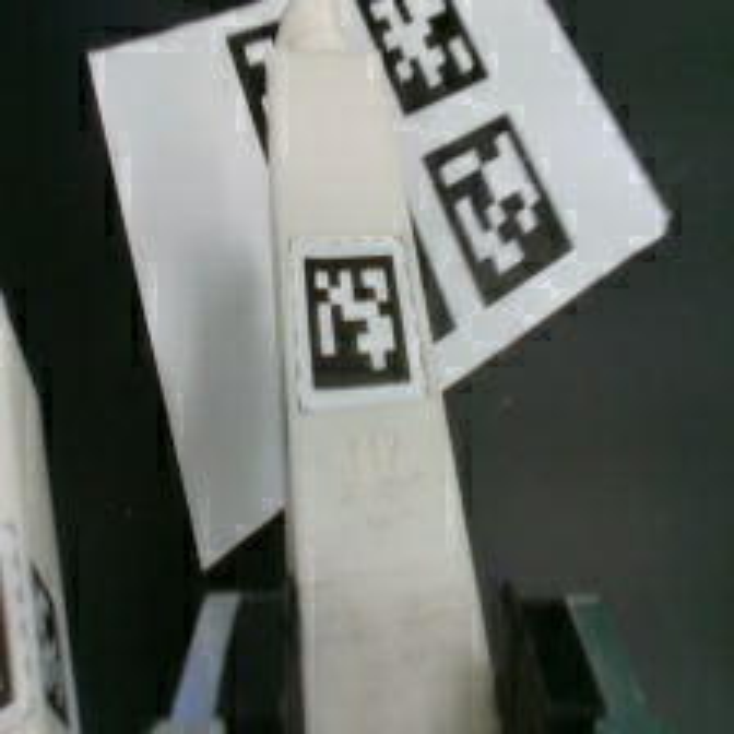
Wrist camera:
Depth check: is point (581,208) in front of point (489,388) from the camera's point of view? Yes or no?
no

quick q: point (480,539) farther from cam than point (224,57)? Yes or no?
no

I'd like to know the distance between point (581,208) and point (204,335). (in centimeters) Number only.
16.0

i need the depth for point (172,348)
(in centimeters) Number only.
17.2

Point (204,335) — depth? (in centimeters) Number only.
17.5

Estimate depth: point (80,240). (in centimeters) Number only.
17.9

Could you work out the distance between point (80,240) and point (224,57)? (in centimeters) Number only.
7.4

